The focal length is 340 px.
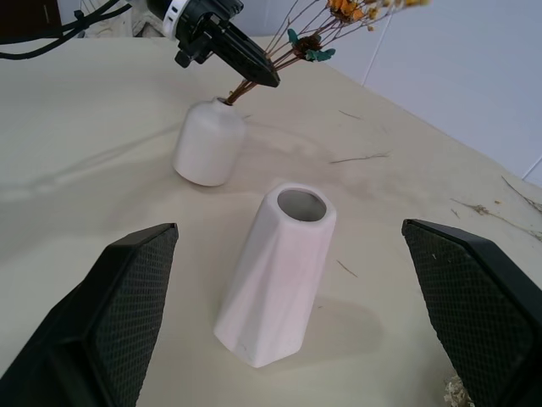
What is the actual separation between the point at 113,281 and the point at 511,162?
75.5 cm

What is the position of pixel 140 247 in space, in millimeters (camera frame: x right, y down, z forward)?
(-29, 10, 76)

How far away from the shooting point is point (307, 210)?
0.706ft

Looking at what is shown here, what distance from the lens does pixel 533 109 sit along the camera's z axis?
0.578m

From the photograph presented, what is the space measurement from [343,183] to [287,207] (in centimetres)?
28.1

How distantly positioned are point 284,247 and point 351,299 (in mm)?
165

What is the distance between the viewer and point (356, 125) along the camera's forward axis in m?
0.628

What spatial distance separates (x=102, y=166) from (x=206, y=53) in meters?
0.178

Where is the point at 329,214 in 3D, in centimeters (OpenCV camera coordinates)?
(3.7, 0.7, 19.5)

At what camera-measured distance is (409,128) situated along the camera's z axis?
0.676 m

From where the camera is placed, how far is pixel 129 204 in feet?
1.151

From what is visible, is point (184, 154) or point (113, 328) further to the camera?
point (184, 154)

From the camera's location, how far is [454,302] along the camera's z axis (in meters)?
0.077

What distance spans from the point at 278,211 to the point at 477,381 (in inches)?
5.14

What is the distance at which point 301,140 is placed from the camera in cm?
53.6

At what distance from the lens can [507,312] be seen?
0.062m

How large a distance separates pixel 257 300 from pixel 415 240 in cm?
14.6

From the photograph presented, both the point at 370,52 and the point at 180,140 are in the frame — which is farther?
the point at 370,52

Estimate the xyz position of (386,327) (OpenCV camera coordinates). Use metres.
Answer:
(0.112, 0.117, 0.310)

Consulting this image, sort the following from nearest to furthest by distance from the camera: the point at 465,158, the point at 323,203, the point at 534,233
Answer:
1. the point at 323,203
2. the point at 534,233
3. the point at 465,158

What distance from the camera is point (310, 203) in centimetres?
21.4

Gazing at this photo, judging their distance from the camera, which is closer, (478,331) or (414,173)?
(478,331)

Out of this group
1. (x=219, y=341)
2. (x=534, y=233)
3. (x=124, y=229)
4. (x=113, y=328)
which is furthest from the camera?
(x=534, y=233)
